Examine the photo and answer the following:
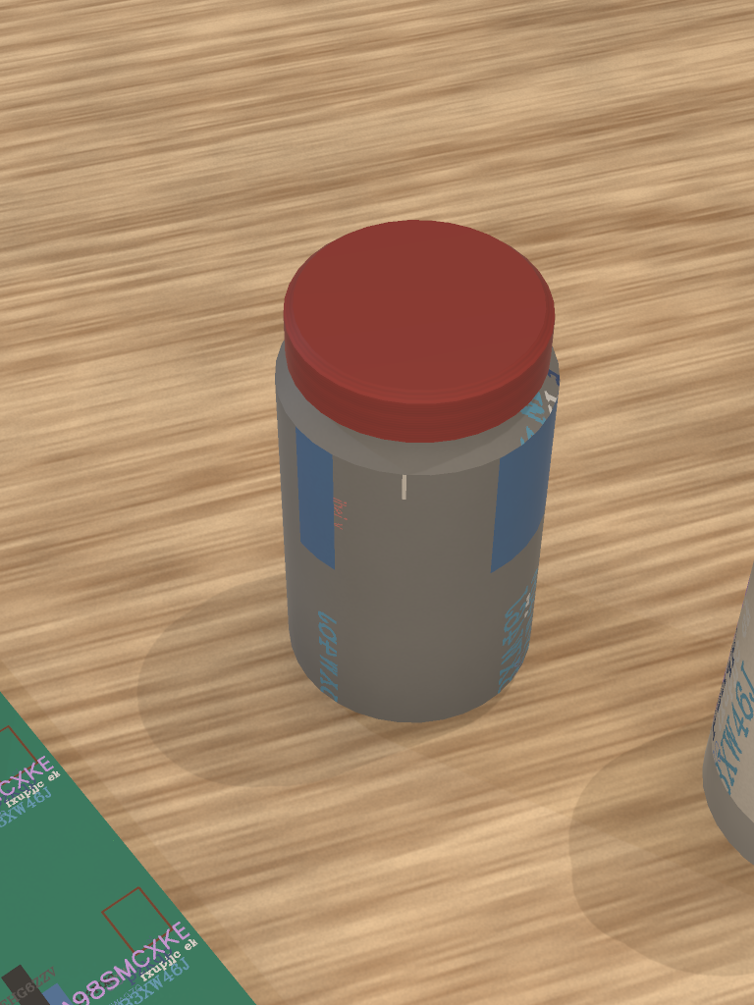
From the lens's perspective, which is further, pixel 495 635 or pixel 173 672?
pixel 173 672

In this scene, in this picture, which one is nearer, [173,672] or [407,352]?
[407,352]

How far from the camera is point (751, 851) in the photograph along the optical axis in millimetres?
399

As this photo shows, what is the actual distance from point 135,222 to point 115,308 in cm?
4.1

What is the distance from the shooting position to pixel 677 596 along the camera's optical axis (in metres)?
0.454

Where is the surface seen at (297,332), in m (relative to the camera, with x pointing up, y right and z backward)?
(0.035, -0.016, -0.354)

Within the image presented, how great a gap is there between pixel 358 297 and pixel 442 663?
3.64 inches

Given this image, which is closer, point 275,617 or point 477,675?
point 477,675

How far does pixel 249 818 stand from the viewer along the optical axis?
0.409 m

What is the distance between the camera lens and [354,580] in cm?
38.4

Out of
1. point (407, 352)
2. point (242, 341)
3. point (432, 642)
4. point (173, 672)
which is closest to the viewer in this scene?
point (407, 352)

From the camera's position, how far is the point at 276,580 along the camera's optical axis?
45.7 centimetres

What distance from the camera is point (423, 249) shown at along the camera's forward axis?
1.215 feet

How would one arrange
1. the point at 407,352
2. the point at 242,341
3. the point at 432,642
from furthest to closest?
1. the point at 242,341
2. the point at 432,642
3. the point at 407,352

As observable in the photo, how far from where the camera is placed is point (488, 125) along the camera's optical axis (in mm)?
589

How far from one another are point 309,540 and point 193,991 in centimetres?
9.9

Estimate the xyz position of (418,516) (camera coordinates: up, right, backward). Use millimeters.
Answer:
(-3, 9, -364)

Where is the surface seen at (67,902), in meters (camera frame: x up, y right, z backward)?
(-0.086, -0.067, -0.375)

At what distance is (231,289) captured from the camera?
0.533 meters

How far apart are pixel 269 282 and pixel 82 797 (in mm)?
199

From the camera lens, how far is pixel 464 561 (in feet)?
1.239

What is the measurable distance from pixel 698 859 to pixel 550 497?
0.378ft

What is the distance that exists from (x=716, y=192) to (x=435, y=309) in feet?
0.779
